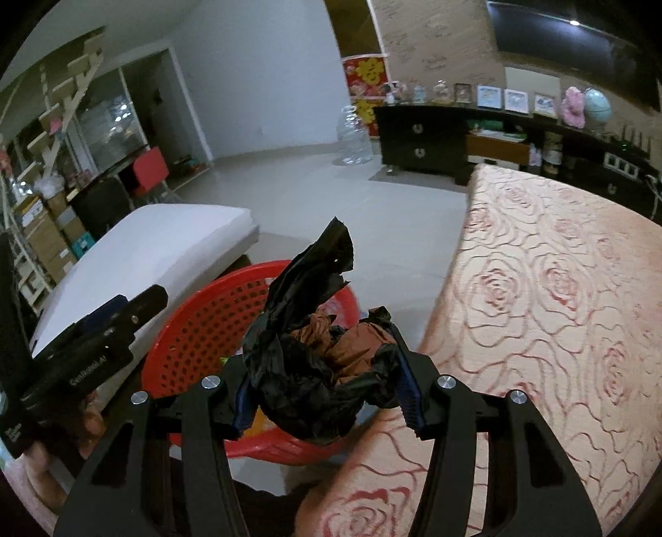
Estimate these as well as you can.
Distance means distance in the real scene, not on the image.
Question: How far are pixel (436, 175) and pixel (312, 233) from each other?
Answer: ~32.4in

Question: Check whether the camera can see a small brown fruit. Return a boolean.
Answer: False

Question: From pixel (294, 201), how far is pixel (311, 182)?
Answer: I'd say 10.5in.

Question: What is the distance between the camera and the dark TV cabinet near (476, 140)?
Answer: Depth: 39.9in.

